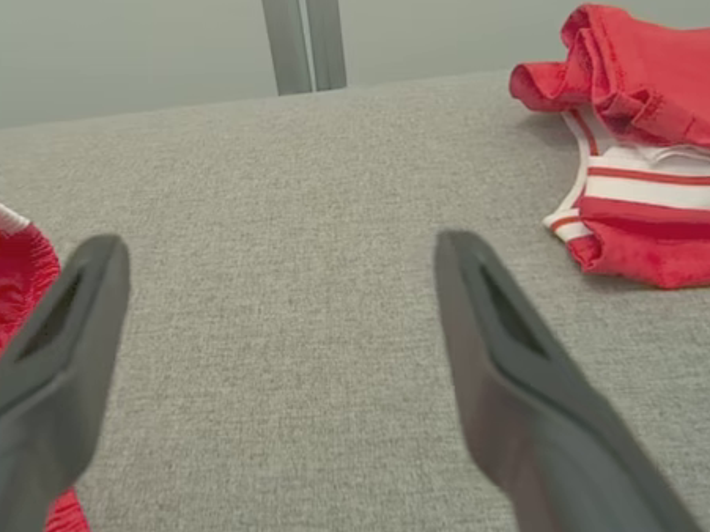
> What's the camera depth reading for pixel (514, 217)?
Approx. 33.9cm.
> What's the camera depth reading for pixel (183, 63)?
Approx. 77.6cm.
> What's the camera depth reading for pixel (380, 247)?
Approx. 32.9cm.
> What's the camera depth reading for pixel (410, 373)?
Approx. 27.3cm.
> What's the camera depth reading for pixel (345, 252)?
Approx. 32.7cm.
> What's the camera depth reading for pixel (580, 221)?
Approx. 30.7cm.
